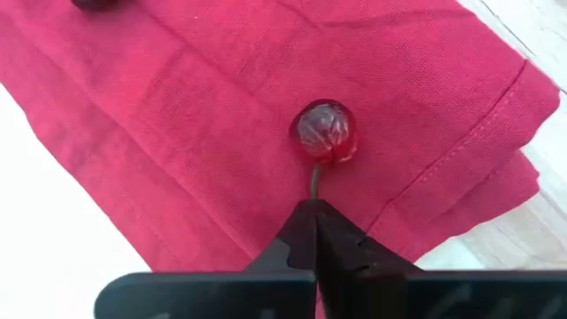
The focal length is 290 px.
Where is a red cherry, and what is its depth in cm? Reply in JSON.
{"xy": [323, 125], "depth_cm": 9.1}
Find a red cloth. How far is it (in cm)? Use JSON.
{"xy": [162, 88], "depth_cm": 10.6}
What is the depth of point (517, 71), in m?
0.084
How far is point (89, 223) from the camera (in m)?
0.122
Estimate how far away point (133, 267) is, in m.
0.121
